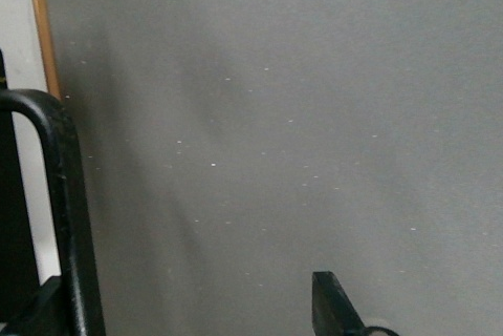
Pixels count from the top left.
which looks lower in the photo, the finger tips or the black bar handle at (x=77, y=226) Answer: The finger tips
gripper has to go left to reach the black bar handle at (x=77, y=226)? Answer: Yep
